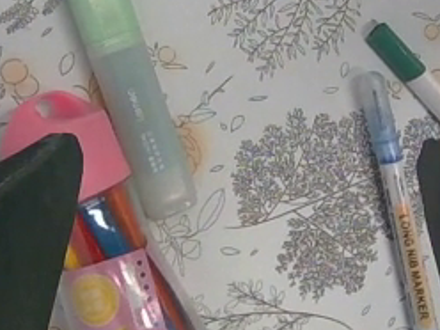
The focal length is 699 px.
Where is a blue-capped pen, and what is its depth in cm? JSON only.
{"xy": [401, 205], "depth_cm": 32.8}
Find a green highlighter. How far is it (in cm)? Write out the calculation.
Pixel: (123, 78)
Opposite edges: (99, 87), (154, 68)
Apparent size = √((154 − 99)² + (87 − 68)²) = 58 px
Real size ≈ 2.4 cm
Depth = focal length × real size ÷ apparent size = 699 × 2.4 ÷ 58 = 28.9 cm
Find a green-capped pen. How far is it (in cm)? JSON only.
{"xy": [437, 98], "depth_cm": 34.1}
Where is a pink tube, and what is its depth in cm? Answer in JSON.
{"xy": [117, 302], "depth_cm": 25.0}
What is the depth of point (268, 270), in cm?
31.6
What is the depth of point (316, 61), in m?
0.330
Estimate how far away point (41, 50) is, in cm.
28.8
